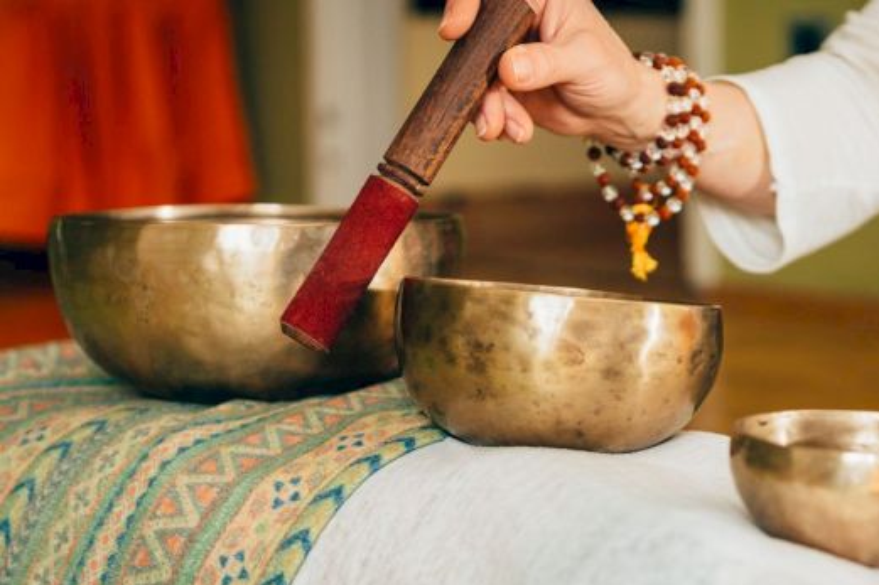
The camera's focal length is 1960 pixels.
From the image, the width of the mala bead bracelet at pixel x=658, y=159 is estimated at 0.058 m.
The actual distance between the large brass singing bowl at pixel x=225, y=295 and the orange tassel at pixel x=640, y=245 is close to 0.219 m.
The actual length of the orange tassel at pixel x=640, y=245 is close to 0.039 m.
Physically, the mala bead bracelet at pixel x=658, y=159 is about 0.111 m in length.
The distance between the lens and the orange tassel at pixel x=640, y=245 is 1.013 m.
The real-world length of the large brass singing bowl at pixel x=225, y=295 comes to approximately 0.188 m.
